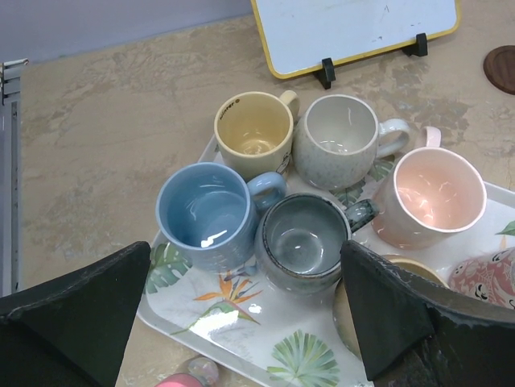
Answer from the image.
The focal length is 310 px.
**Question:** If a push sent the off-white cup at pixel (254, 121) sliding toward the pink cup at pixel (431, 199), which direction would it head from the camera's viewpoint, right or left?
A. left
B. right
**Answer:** B.

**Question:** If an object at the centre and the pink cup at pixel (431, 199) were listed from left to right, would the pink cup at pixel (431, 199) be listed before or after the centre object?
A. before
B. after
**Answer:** B.

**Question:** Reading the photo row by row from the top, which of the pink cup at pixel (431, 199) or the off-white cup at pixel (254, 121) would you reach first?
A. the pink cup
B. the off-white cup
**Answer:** B.

